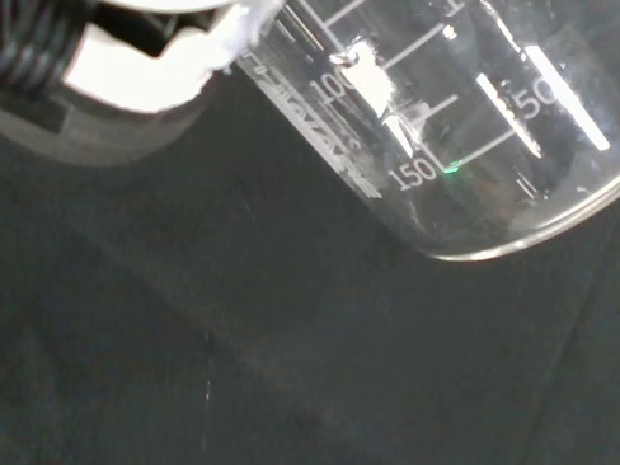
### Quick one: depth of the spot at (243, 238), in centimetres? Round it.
About 29 centimetres.

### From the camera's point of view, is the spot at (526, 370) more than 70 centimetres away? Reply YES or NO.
NO

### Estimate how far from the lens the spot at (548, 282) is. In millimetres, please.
Estimated at 389 millimetres.

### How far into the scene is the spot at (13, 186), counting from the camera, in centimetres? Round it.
Roughly 25 centimetres.

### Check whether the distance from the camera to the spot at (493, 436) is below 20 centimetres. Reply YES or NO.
NO

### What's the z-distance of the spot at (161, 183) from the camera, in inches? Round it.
Depth: 11 inches.

